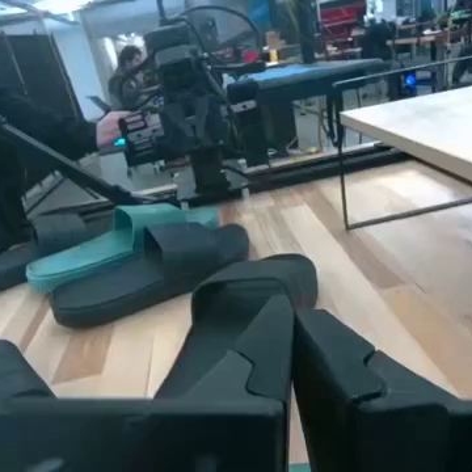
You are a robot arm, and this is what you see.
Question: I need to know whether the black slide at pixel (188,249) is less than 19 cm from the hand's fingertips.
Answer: no

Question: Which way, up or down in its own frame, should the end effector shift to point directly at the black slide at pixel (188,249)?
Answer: down

